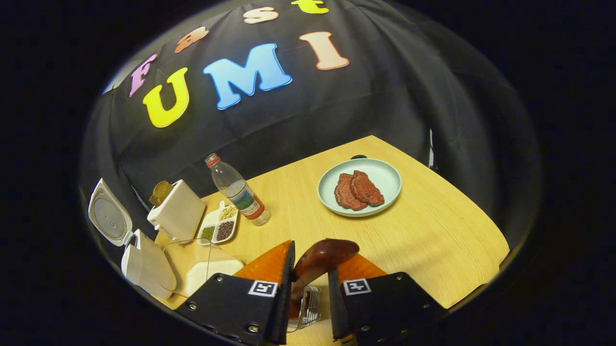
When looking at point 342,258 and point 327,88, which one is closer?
point 342,258

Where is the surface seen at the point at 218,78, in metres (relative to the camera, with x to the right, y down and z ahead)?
(-0.376, -0.459, 0.429)

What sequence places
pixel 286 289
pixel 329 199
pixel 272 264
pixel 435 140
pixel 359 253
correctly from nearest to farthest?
pixel 286 289 → pixel 272 264 → pixel 359 253 → pixel 329 199 → pixel 435 140

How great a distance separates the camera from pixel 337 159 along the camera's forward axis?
1.631 feet

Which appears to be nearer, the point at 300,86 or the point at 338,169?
the point at 338,169

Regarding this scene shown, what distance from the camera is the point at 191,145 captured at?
0.531 meters

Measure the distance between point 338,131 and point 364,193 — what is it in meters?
0.417

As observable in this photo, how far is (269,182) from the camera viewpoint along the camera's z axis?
511 millimetres

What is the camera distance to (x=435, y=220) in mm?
204

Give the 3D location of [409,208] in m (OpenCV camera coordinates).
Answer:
(0.198, 0.073, 0.254)

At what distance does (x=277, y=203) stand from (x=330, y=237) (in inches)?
7.58

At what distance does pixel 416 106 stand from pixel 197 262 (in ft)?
3.288

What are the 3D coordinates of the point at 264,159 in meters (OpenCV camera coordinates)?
(-0.193, -0.080, 0.639)

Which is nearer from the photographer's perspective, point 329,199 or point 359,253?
point 359,253

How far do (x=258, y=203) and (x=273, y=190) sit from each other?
0.424 ft

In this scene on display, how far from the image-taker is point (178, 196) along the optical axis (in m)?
0.364

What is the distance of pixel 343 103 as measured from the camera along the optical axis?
0.574 metres

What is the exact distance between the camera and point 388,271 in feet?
0.566

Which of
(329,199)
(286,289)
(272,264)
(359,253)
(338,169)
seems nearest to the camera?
(286,289)

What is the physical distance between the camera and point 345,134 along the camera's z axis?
0.641 m

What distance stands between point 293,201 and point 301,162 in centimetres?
20.9

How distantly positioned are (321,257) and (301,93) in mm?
625

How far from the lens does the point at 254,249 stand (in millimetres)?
290
